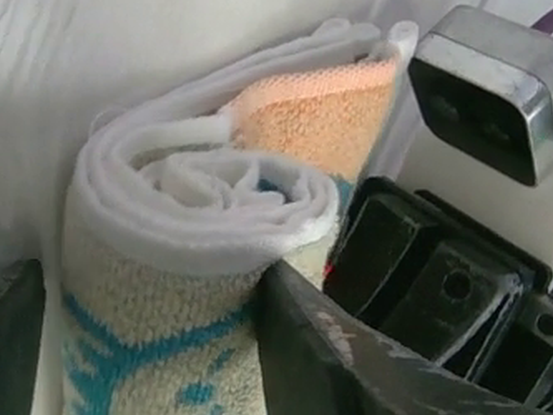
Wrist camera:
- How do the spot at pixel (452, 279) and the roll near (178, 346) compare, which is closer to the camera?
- It looks like the roll near (178, 346) is nearer.
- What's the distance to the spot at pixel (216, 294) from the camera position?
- The camera is 0.137 metres from the spot at pixel (216, 294).
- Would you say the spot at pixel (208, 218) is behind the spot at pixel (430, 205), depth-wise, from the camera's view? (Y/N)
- N
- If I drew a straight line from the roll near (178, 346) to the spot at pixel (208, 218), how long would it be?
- Around 0.026 metres.
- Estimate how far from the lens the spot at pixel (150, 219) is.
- Estimated at 0.131 metres.
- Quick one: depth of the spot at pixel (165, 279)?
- Looks like 0.133 metres.
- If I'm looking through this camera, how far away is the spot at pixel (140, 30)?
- That's 0.141 metres.
